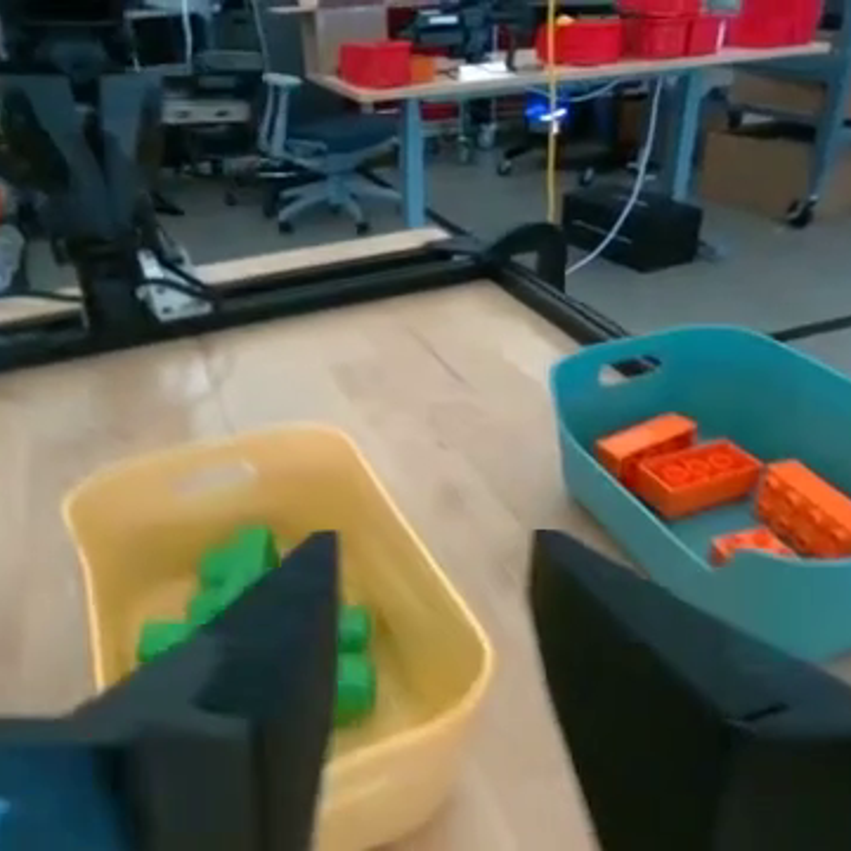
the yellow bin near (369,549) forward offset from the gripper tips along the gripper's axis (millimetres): 238
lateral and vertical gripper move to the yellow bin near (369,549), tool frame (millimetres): 6 to the left, 133 down
